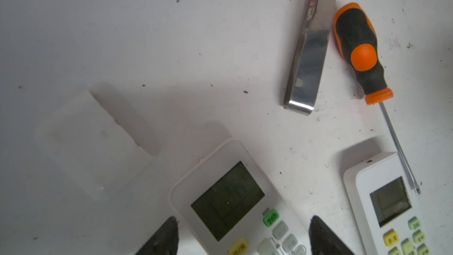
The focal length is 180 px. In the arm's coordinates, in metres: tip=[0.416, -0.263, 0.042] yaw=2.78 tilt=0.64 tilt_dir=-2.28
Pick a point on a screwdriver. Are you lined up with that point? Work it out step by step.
Screwdriver: at (355, 35)
Spot straight below the gripper: (235, 215)
Error right in the image ≈ 0.094 m
Error up in the image ≈ 0.121 m
Image right, in the arm's axes = (cos(yaw), sin(yaw)) = (cos(2.78), sin(2.78)) = (-0.935, 0.354)
Image up, in the arm's axes = (-sin(yaw), cos(yaw)) = (-0.354, -0.935)
Move = error right * image right + error up * image up = 0.094 * (-0.935, 0.354) + 0.121 * (-0.354, -0.935) = (-0.131, -0.080) m
New position = tip + move = (0.416, -0.263) + (-0.131, -0.080) = (0.285, -0.343) m
Length of the move = sqrt((-0.131)^2 + (-0.080)^2) = 0.153 m
Lined up (within 0.02 m)? 0.153 >= 0.02, so no
